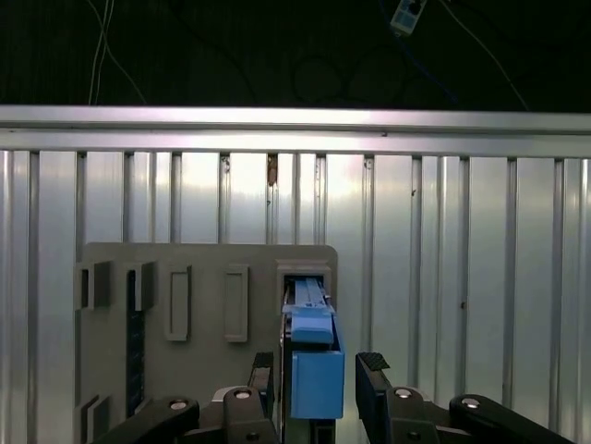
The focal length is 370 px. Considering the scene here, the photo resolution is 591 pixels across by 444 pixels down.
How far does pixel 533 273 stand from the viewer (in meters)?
0.30

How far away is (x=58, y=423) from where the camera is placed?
0.30 meters

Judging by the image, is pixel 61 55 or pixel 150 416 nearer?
pixel 150 416

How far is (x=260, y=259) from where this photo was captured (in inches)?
11.59

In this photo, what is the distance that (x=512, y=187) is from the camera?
12.06 inches

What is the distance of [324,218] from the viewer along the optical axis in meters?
0.30

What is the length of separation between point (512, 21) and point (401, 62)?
371 millimetres

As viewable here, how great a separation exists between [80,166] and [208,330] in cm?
17.5

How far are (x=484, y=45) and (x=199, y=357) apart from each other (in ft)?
4.14

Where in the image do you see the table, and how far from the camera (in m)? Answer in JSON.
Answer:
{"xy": [462, 277], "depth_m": 0.308}

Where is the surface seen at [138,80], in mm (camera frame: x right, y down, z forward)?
(-487, -461, 1148)

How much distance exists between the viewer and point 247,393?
0.369ft

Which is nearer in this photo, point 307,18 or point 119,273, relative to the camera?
point 119,273

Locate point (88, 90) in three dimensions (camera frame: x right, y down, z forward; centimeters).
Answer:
(-65.2, -43.2, 115.4)

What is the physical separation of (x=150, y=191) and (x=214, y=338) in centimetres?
13.2

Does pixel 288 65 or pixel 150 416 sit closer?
pixel 150 416

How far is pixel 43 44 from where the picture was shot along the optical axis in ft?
3.79

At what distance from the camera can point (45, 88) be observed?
1157 mm
